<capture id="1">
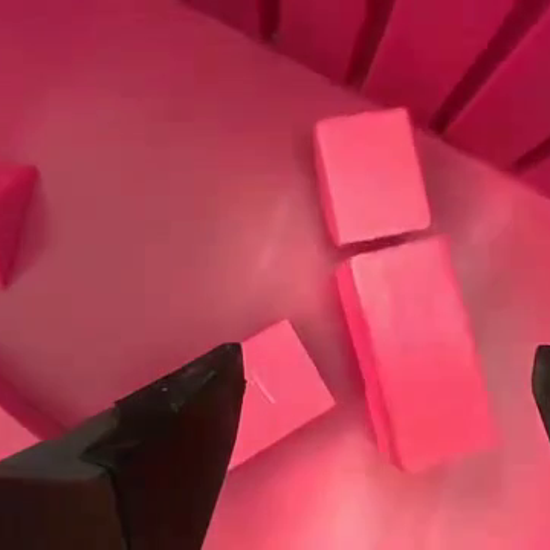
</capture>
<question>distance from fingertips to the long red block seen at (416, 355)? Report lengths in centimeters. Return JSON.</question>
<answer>{"value_cm": 4.0}</answer>
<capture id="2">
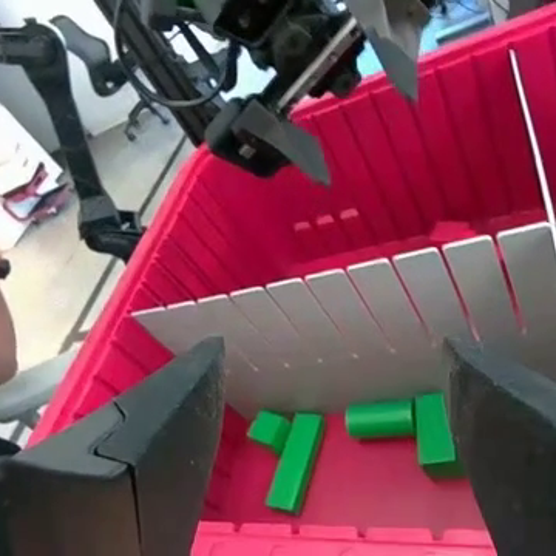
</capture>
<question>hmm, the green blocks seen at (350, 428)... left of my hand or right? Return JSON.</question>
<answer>{"value": "right"}</answer>
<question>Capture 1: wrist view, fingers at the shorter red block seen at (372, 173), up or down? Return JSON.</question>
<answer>{"value": "up"}</answer>
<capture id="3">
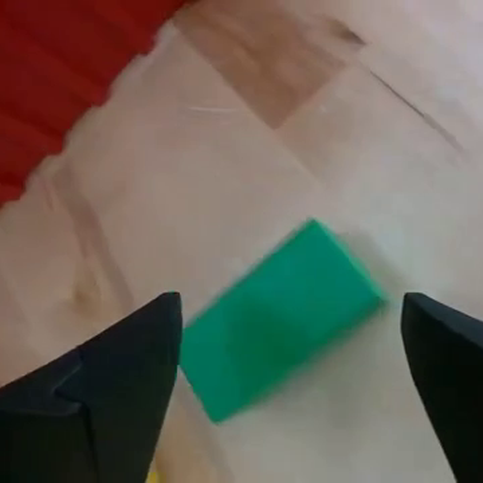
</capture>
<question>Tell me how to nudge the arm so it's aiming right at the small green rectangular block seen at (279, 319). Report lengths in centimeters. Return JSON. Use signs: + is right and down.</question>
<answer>{"right_cm": -0.5, "down_cm": 1.0}</answer>
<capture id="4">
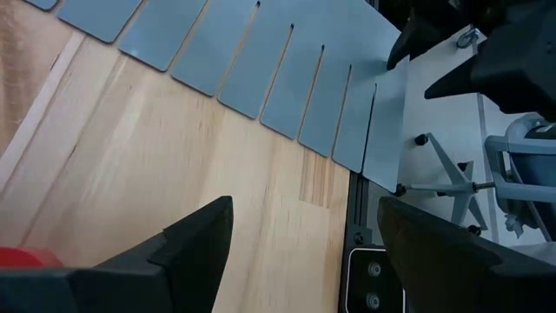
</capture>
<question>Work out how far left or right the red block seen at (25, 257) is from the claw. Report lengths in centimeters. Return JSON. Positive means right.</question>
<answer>{"right_cm": -11.5}</answer>
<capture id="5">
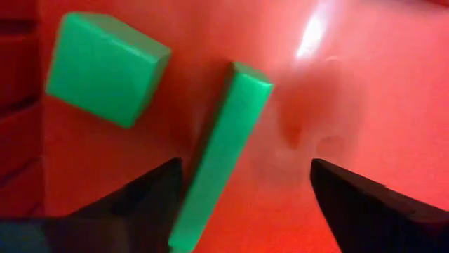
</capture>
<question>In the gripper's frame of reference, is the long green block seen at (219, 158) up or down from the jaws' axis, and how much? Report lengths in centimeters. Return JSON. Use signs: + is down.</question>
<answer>{"down_cm": -1.2}</answer>
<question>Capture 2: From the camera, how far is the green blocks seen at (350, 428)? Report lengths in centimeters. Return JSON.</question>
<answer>{"value_cm": 42.1}</answer>
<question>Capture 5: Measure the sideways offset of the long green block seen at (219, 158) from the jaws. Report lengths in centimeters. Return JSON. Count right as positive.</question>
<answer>{"right_cm": -1.3}</answer>
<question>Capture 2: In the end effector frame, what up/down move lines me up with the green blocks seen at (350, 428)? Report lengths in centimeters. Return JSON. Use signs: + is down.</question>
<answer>{"down_cm": 21.1}</answer>
